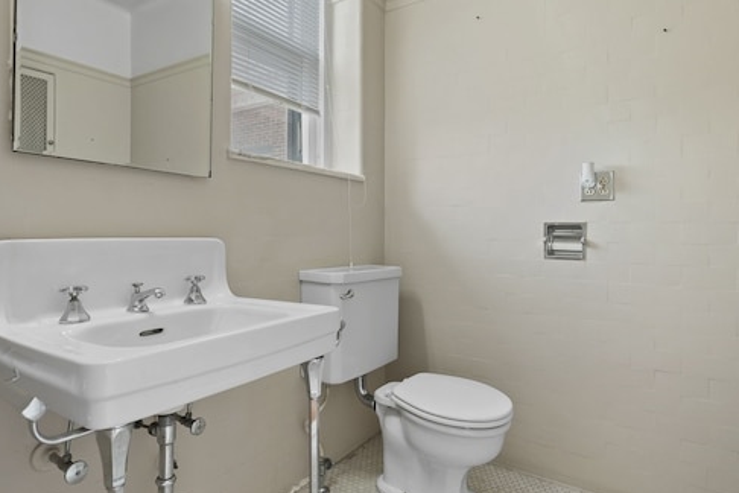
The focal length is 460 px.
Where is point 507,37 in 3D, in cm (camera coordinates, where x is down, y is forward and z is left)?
(-88, 202, -58)

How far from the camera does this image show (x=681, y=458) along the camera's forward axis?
166cm

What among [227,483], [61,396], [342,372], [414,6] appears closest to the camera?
[61,396]

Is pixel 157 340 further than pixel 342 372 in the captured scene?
No

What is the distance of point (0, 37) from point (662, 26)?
6.61ft

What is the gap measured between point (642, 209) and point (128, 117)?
1745mm

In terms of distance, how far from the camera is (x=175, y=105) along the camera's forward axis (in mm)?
1360

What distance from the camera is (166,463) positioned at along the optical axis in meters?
0.99

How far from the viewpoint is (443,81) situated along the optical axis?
217 centimetres

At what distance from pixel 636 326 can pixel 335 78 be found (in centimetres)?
167

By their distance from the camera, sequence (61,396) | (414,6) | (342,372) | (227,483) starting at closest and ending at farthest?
(61,396)
(227,483)
(342,372)
(414,6)

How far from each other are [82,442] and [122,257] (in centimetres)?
48

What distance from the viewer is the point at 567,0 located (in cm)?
190

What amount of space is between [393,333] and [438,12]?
149cm

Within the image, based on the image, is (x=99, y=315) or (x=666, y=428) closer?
(x=99, y=315)

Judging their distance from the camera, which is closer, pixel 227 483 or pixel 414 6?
pixel 227 483

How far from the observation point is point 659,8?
1732mm

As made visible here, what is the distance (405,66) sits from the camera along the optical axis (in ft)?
7.48

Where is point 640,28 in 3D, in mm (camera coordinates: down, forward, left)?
(-788, 1760, -985)

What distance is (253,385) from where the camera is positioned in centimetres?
159

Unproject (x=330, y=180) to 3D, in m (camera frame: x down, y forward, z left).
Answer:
(-0.28, 1.97, 0.17)

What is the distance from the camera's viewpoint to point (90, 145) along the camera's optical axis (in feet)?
3.76

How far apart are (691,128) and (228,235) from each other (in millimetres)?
1639
